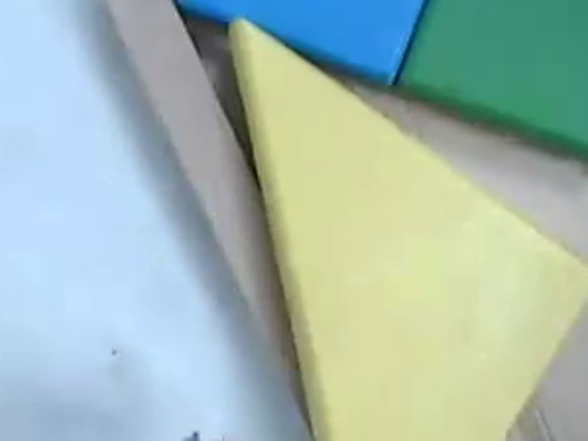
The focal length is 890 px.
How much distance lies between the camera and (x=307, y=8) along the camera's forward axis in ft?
0.447

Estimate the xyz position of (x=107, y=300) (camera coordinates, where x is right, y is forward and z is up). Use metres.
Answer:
(-0.031, 0.147, -0.013)

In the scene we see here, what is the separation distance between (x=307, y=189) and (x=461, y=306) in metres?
0.030

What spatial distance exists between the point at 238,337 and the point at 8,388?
0.132 feet

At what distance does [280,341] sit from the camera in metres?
0.141

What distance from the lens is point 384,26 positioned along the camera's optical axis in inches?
5.38

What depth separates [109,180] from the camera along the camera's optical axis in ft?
0.479

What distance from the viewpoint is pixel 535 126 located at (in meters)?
0.138

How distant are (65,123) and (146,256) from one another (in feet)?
0.083

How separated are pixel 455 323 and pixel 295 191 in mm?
32

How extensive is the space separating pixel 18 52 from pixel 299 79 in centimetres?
4.6

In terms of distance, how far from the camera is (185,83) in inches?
5.43

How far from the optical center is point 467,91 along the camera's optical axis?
13.7 centimetres

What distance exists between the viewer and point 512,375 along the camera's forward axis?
0.462 ft

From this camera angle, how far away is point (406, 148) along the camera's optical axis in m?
0.138

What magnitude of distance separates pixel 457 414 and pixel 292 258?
36 mm

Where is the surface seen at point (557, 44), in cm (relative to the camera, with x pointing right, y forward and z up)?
(3.9, 13.7, 2.6)

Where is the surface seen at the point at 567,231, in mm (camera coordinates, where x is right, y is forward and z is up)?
(44, 148, -2)
